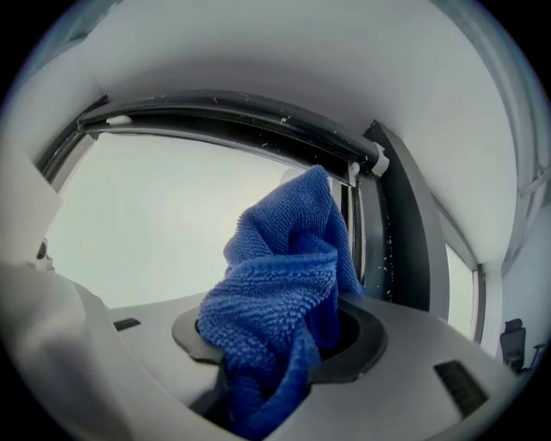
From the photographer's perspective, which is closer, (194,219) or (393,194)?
(393,194)

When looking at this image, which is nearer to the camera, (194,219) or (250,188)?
(194,219)

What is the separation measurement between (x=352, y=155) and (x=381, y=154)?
0.05 metres

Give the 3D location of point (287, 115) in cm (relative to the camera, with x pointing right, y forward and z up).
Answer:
(1.2, 11.5, 10.9)

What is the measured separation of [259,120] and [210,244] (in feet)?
0.53

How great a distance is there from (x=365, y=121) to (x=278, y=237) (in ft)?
0.91

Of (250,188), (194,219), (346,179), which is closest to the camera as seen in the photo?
(346,179)

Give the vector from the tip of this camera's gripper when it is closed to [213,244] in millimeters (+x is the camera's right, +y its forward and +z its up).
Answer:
(-78, 57, 20)

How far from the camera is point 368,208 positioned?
0.399 feet

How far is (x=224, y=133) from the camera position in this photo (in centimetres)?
12.9

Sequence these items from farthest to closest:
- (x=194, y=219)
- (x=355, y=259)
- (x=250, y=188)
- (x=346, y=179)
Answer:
(x=250, y=188)
(x=194, y=219)
(x=346, y=179)
(x=355, y=259)

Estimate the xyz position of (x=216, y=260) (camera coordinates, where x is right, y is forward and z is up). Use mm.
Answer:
(-79, 158, -54)

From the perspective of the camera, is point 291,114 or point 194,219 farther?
point 194,219

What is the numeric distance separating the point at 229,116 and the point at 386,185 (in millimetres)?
202

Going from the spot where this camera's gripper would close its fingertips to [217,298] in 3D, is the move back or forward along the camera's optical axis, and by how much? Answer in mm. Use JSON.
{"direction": "back", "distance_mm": 56}

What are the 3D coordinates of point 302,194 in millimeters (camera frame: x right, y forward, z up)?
(15, 71, 14)

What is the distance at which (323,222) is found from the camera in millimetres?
74

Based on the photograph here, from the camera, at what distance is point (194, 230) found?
0.17 meters

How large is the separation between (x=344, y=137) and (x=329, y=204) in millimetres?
103

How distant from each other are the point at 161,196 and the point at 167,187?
0.02 meters

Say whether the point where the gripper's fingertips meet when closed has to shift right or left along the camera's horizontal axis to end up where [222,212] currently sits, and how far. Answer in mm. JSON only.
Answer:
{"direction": "left", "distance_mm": 72}

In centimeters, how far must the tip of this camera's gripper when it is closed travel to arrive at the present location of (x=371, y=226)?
11.4

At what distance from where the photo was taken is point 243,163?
0.22 m

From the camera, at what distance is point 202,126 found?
13.4cm

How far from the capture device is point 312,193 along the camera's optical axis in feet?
0.24

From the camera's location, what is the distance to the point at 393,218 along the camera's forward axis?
4.44 inches

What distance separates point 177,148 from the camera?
0.21 meters
